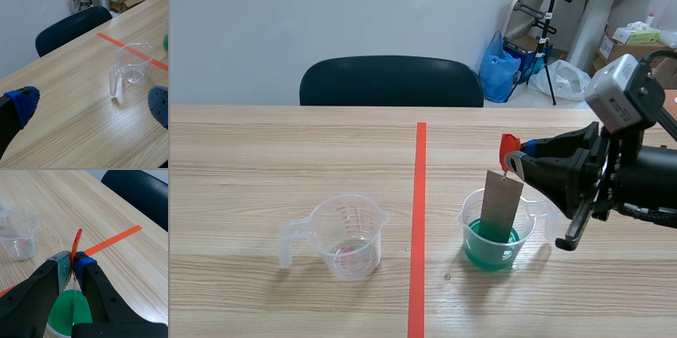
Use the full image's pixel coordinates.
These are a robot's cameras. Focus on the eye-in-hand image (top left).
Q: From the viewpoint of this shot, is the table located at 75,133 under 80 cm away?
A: yep
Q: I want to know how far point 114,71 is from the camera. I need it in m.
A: 0.348 m
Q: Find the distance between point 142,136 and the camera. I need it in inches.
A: 11.5 in
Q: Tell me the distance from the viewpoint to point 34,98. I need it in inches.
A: 4.0 in
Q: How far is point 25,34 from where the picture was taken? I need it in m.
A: 0.985 m
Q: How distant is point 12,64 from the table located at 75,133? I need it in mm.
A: 694 mm
